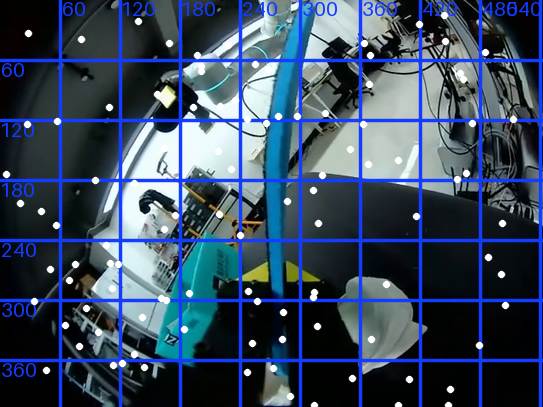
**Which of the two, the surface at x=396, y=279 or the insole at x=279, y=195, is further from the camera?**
the surface at x=396, y=279

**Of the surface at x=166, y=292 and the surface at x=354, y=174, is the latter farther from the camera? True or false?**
false

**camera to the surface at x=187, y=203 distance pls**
2.63 m

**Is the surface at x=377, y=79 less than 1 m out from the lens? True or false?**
false

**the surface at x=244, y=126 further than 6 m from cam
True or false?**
false

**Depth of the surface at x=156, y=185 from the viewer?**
2.72 m

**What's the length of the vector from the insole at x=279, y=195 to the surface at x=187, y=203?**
2.92 m

